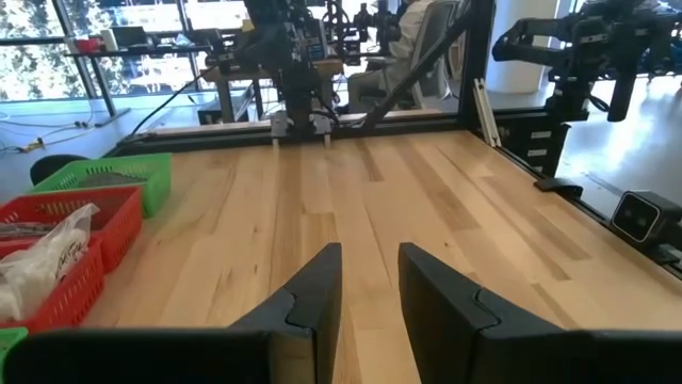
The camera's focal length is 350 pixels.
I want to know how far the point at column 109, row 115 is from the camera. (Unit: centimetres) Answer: About 383.8 centimetres from the camera.
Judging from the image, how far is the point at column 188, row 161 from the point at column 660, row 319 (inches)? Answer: It's about 27.7 inches.
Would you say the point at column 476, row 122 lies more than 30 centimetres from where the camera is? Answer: Yep.
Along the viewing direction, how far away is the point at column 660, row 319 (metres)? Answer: It's 0.290 metres away.
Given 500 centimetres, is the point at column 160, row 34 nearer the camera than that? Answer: Yep.
